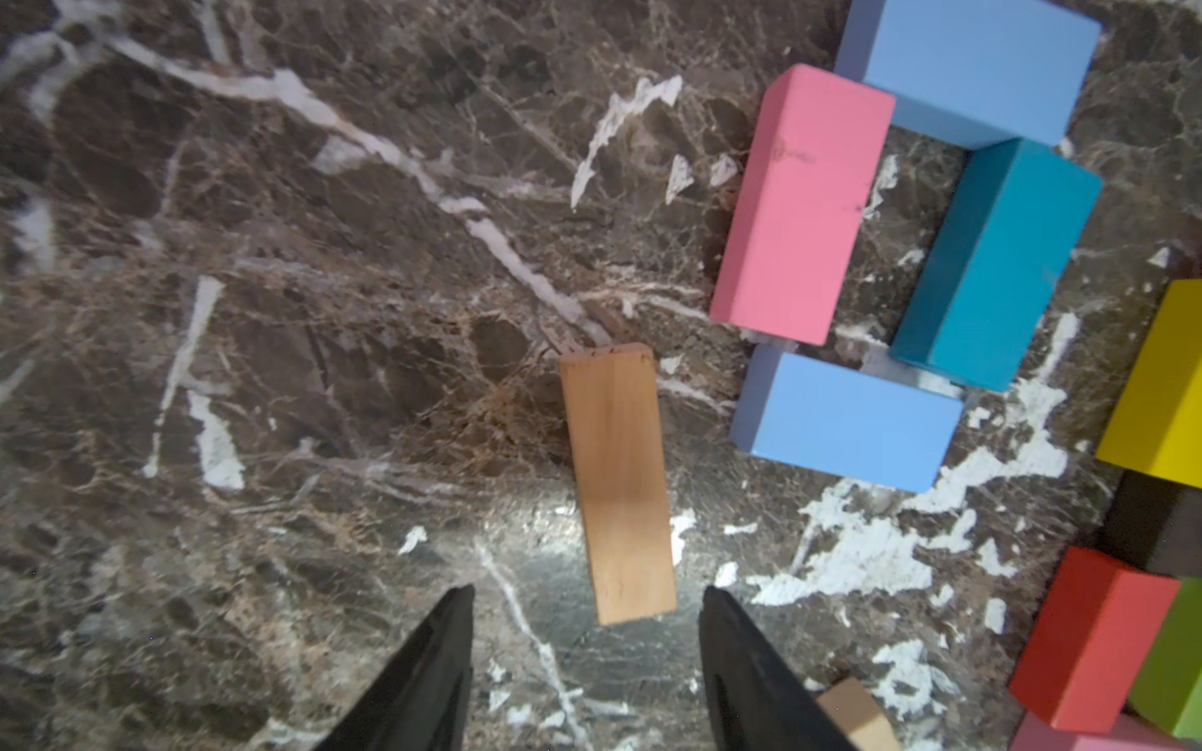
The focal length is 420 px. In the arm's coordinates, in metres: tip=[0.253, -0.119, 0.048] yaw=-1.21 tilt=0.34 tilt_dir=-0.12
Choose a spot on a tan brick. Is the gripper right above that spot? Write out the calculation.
Tan brick: at (617, 480)
Where the gripper would land: (568, 524)
Error right in the picture ≈ 0.012 m
Error up in the picture ≈ 0.019 m
Picture right, in the arm's axes = (cos(yaw), sin(yaw)) = (cos(-1.21), sin(-1.21)) = (0.353, -0.936)
Picture up, in the arm's axes = (-sin(yaw), cos(yaw)) = (0.936, 0.353)
Move = error right × picture right + error up × picture up = 0.012 × (0.353, -0.936) + 0.019 × (0.936, 0.353) = (0.022, -0.005) m
Target = tip + move = (0.253, -0.119) + (0.022, -0.005) = (0.275, -0.124) m
Length of the move = √(0.022² + (-0.005)²) = 0.023 m
Lined up (within 0.02 m)? 0.023 ≥ 0.02, so no
